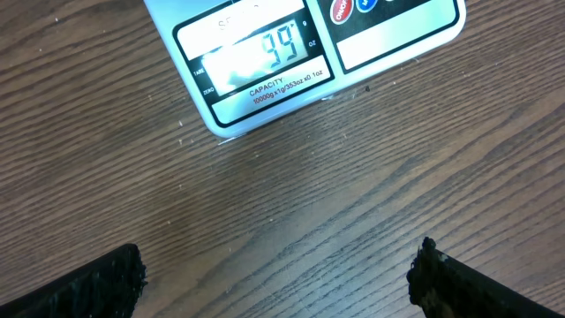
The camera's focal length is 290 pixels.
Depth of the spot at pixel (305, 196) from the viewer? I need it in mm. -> 179mm
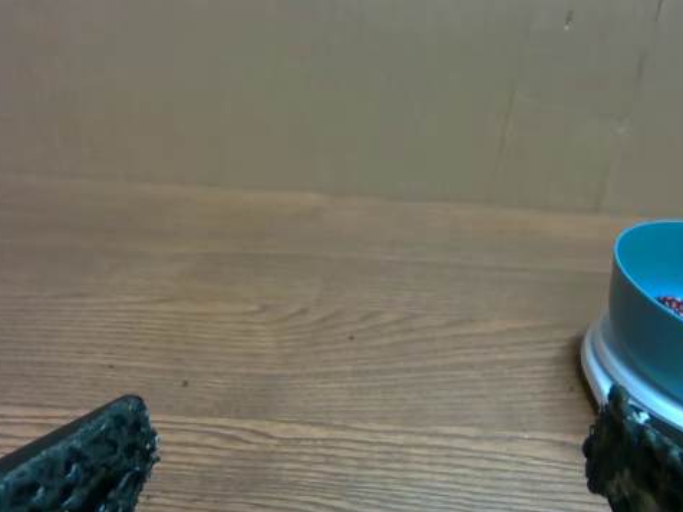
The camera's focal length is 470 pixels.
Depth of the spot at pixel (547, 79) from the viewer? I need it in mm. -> 534mm
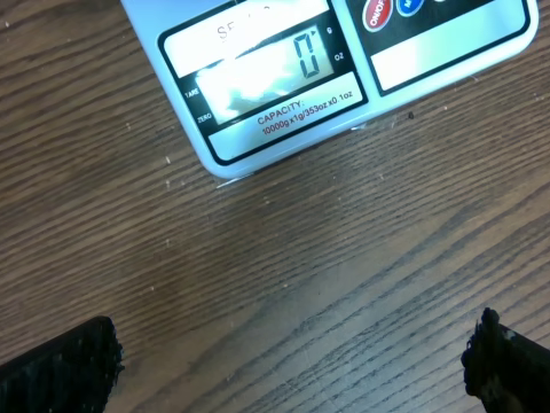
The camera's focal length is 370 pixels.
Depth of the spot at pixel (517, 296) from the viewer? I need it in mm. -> 176mm
